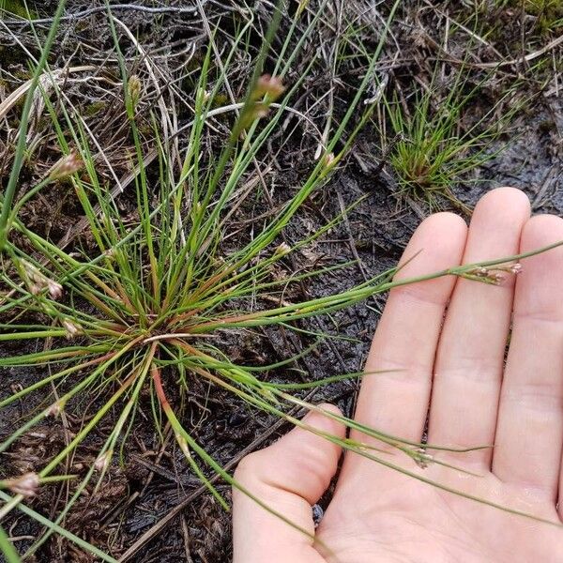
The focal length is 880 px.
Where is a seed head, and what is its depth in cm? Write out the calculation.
Pixel: (39, 281)
Edge pixels: (20, 263), (59, 296)
Size in the image = √((59 − 20)² + (296 − 263)²) = 51 px
Physical size ≈ 1.3 cm
Depth = focal length × physical size / size in the image = 880 × 1.3 / 51 = 22.4 cm
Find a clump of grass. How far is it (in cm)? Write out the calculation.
Pixel: (439, 139)
Edge pixels: (398, 193), (482, 81)
Size in the image = √((482 − 398)² + (193 − 81)²) = 140 px
Physical size ≈ 5.6 cm
Depth = focal length × physical size / size in the image = 880 × 5.6 / 140 = 35.2 cm
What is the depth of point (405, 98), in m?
0.357
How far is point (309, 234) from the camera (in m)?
0.340
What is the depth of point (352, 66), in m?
0.355
